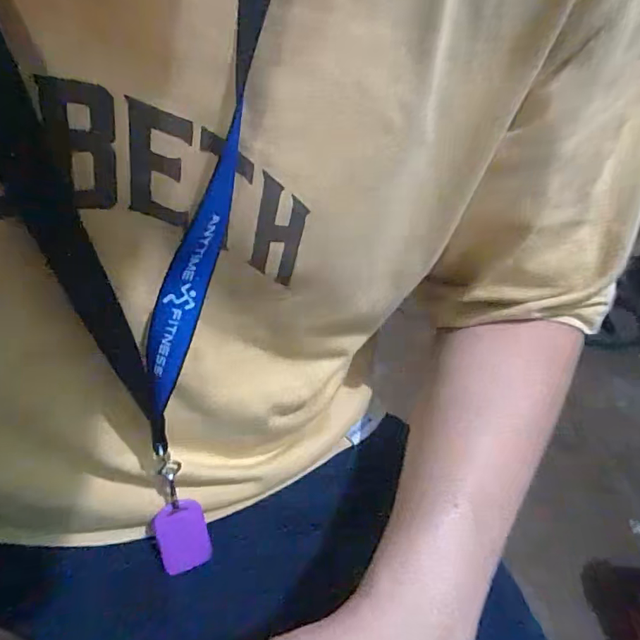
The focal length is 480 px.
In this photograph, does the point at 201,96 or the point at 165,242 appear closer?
the point at 201,96

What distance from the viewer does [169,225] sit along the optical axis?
207 millimetres

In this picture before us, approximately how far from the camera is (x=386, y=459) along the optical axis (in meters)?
0.38

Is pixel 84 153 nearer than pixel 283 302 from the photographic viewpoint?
Yes

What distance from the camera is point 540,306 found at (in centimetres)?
28.7

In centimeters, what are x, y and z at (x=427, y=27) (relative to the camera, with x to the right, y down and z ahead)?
(3.8, -10.4, 17.0)

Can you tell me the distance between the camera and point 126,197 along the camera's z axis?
0.641 ft

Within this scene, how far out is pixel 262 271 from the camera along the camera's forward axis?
22.4cm

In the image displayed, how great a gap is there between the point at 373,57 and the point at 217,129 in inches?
2.49

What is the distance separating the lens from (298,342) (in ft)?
0.88

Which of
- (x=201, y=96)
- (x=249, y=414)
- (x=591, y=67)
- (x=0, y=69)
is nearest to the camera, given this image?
(x=0, y=69)

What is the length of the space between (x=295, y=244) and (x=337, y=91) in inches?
2.63

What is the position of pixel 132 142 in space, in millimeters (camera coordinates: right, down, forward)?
(-71, -68, 181)

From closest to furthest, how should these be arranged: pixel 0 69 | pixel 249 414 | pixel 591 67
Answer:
pixel 0 69
pixel 591 67
pixel 249 414

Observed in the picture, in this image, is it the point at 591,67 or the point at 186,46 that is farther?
the point at 591,67

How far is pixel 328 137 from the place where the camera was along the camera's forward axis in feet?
0.61

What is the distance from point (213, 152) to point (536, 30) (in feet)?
0.43

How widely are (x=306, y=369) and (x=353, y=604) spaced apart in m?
0.12

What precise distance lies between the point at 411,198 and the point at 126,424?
181mm

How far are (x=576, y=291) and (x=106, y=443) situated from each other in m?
0.28

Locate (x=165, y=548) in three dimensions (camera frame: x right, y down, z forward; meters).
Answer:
(-0.091, 0.134, 0.281)

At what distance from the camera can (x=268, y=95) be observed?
17.2cm

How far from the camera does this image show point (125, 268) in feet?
0.70
